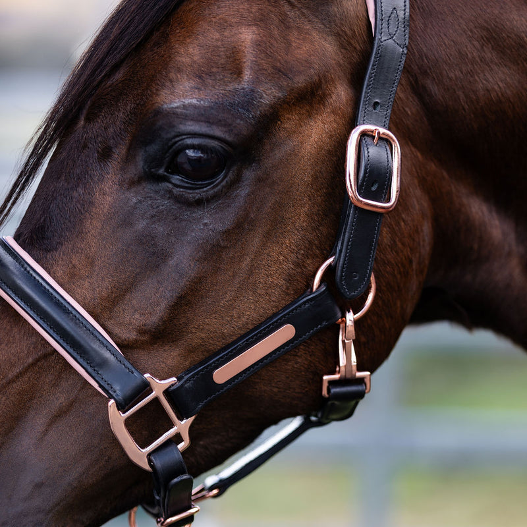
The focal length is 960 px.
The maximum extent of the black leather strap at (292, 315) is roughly 13.4 centimeters.
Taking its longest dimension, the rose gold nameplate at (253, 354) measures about 6.7 centimeters.
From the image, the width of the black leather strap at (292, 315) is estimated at 2.6 centimeters.
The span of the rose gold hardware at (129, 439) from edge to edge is 5.9 centimeters.
